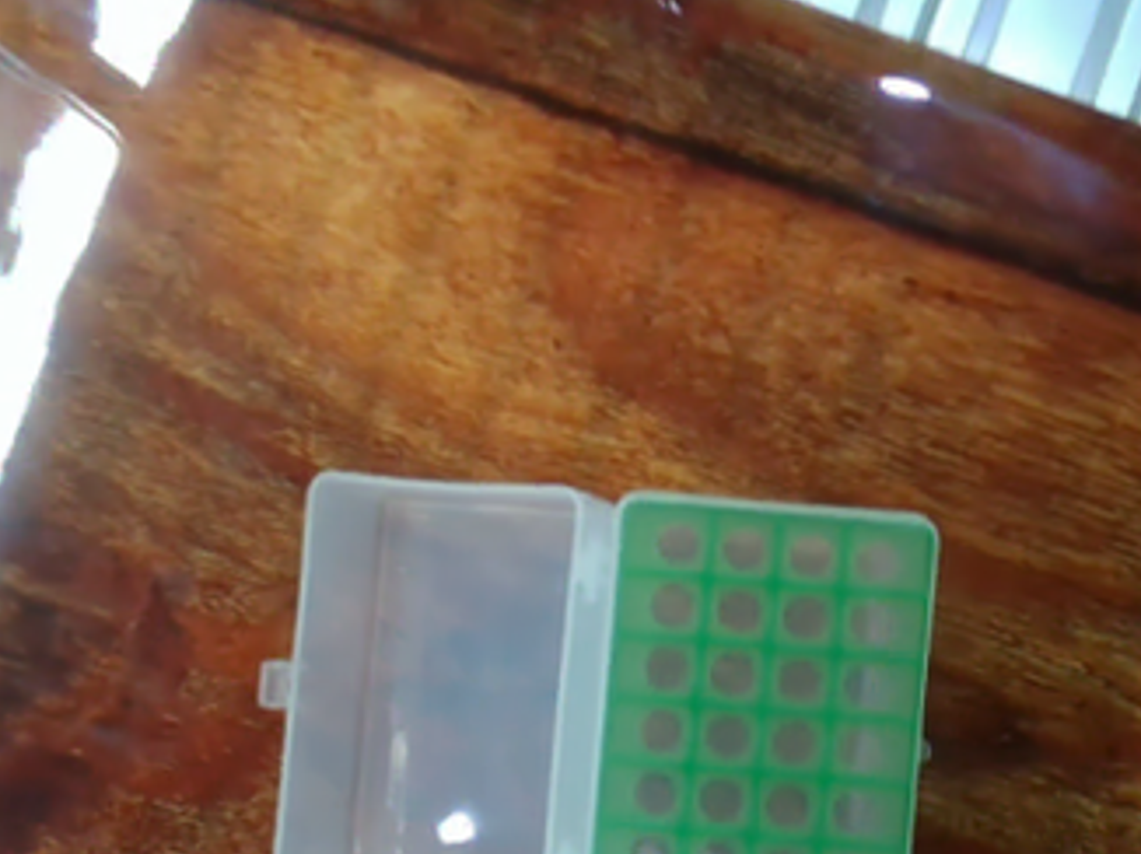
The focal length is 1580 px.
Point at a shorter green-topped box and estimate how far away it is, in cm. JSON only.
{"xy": [775, 593], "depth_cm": 41.9}
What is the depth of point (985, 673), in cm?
55.5
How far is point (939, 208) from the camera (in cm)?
55.6
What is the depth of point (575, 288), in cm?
55.7
